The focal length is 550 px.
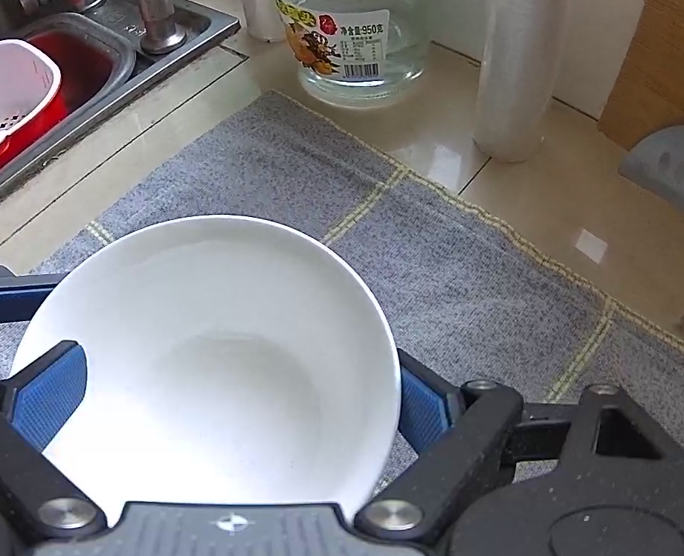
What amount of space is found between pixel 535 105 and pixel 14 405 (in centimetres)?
30.0

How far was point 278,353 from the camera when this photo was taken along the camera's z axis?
151 millimetres

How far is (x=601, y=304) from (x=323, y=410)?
0.199 meters

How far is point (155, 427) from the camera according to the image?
143mm

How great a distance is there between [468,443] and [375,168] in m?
0.266

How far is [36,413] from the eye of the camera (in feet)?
0.327

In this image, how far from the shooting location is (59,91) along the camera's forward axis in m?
0.422

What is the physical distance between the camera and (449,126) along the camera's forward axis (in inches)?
13.92

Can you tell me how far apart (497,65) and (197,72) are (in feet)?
0.769

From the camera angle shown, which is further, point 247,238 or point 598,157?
point 598,157

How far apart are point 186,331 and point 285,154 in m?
0.208

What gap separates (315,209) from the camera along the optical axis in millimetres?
318

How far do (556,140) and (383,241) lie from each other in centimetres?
14.7

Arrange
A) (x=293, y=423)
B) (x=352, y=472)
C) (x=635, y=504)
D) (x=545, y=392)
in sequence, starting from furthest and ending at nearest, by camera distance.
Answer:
(x=545, y=392) > (x=293, y=423) > (x=352, y=472) > (x=635, y=504)

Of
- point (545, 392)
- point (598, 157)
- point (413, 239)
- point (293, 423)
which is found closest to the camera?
point (293, 423)

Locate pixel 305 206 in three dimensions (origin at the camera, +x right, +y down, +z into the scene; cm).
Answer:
(-2.1, -4.2, 31.9)

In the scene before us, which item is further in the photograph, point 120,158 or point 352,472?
point 120,158

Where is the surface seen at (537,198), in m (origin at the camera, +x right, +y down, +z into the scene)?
(0.119, -0.045, 0.317)

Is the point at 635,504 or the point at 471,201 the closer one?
the point at 635,504

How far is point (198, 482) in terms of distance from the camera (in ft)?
0.448

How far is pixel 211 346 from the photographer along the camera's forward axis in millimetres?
152

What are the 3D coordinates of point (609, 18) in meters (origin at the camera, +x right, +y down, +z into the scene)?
(0.176, -0.153, 0.291)

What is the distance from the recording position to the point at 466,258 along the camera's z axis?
291 mm
